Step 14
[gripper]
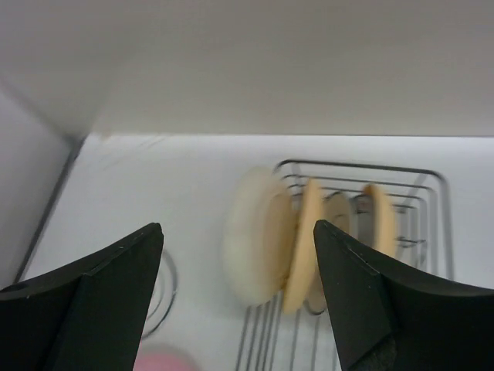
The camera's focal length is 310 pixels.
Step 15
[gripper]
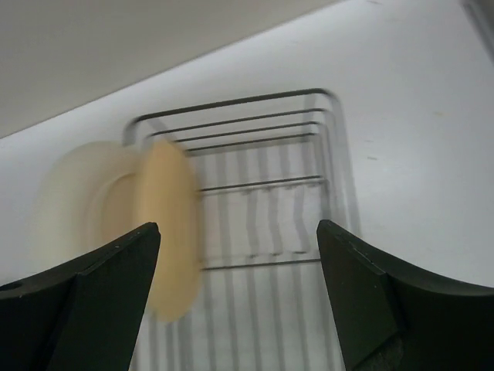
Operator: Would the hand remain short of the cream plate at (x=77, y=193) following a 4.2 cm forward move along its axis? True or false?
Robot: True
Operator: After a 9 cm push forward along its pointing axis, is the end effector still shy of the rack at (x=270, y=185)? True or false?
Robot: True
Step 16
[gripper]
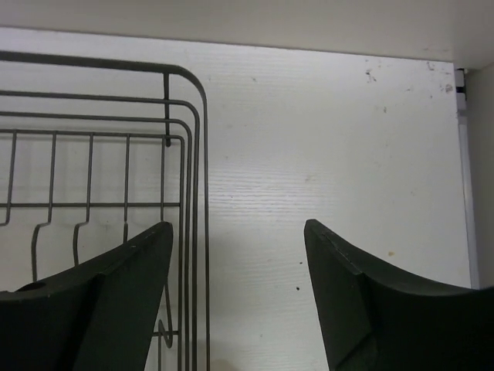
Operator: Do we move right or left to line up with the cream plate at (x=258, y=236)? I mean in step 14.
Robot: Right
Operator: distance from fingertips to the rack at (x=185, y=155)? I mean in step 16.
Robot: Around 16.3 cm
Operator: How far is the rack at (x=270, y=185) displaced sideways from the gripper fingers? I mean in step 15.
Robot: Right: 3.8 cm
